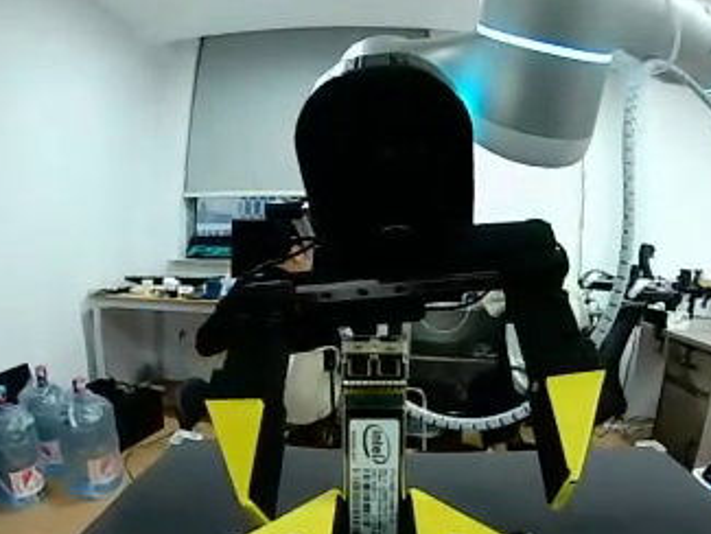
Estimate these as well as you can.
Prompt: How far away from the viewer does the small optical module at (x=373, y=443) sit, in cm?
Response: 11.1 centimeters

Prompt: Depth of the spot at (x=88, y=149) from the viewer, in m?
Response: 2.377 meters

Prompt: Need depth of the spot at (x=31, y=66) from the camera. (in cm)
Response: 179.4 centimeters

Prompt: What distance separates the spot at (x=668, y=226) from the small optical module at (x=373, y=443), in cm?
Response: 336.9 centimeters

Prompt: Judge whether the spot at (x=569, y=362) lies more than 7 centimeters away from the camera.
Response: Yes

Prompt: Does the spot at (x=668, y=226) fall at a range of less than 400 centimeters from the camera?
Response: Yes

